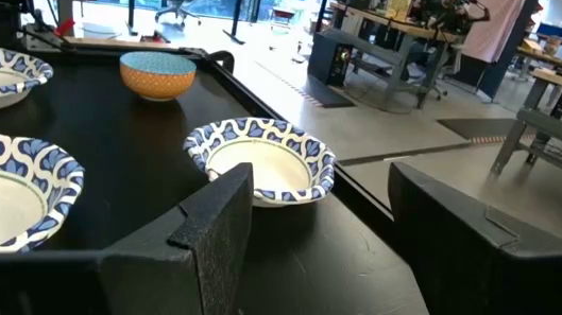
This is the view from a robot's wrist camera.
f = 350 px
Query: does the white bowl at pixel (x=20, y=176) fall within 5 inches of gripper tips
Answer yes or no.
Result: no
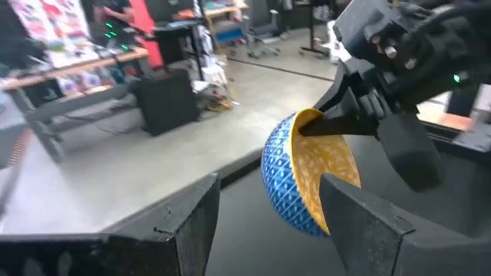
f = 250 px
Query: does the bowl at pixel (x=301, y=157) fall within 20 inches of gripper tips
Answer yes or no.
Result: yes
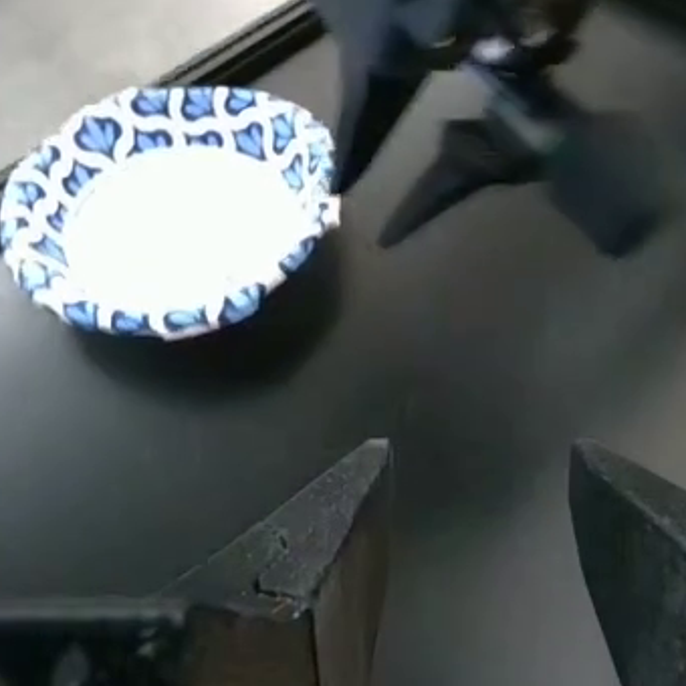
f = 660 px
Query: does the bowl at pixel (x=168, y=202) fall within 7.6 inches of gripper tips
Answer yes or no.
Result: no
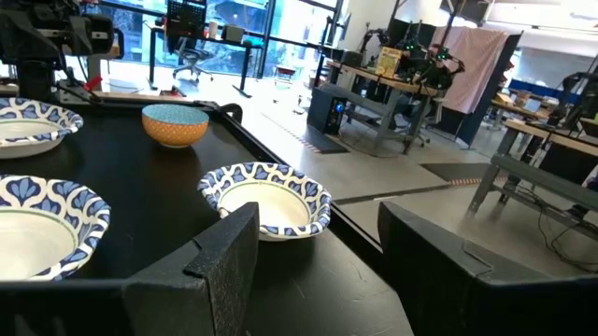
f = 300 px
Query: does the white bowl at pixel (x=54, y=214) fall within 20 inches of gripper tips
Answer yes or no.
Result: yes
